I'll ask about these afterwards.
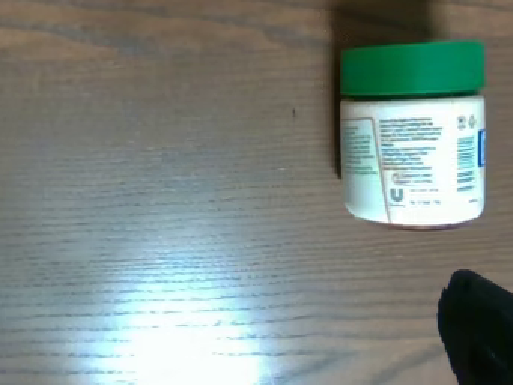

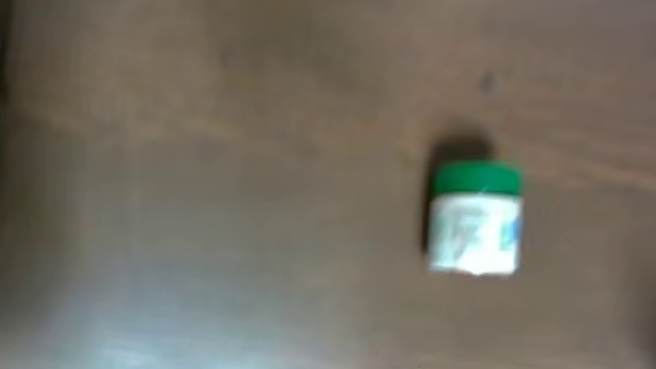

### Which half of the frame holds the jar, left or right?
Right.

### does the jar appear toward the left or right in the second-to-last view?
Right.

